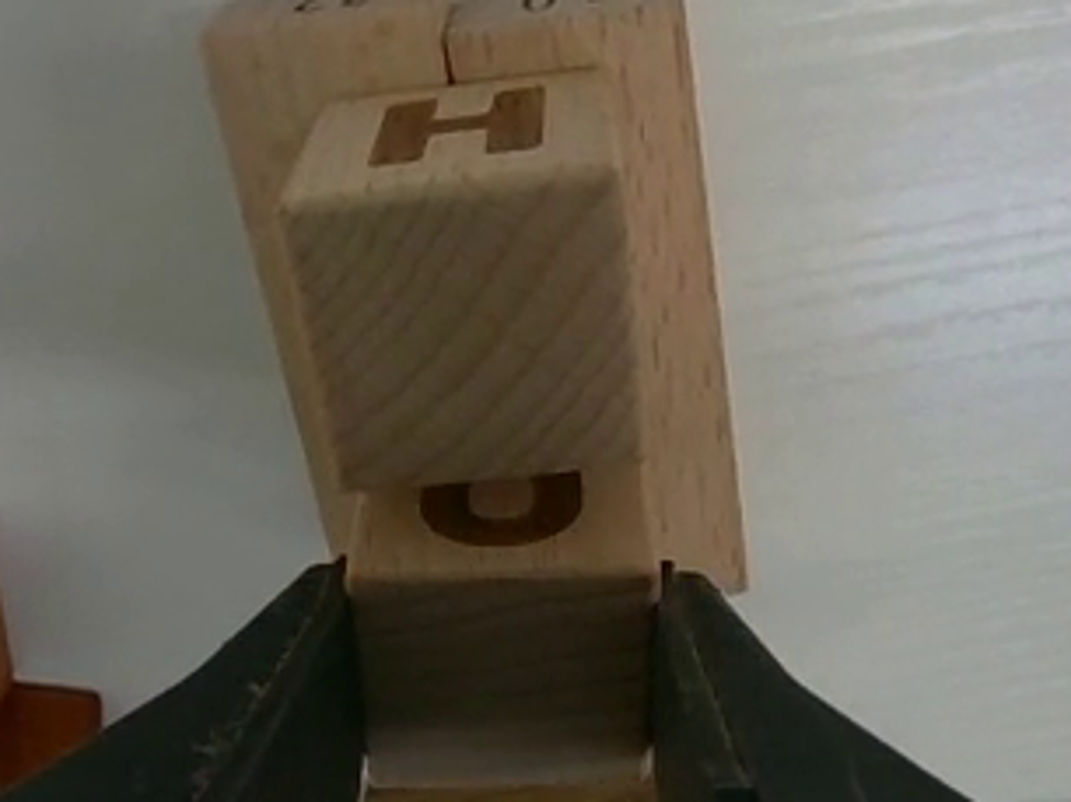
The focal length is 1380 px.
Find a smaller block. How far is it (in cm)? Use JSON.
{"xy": [453, 218], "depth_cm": 11.6}
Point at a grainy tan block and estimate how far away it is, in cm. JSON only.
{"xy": [621, 26], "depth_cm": 13.8}
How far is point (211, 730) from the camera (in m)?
0.096
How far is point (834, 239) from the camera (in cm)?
16.3
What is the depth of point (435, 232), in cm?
11.7
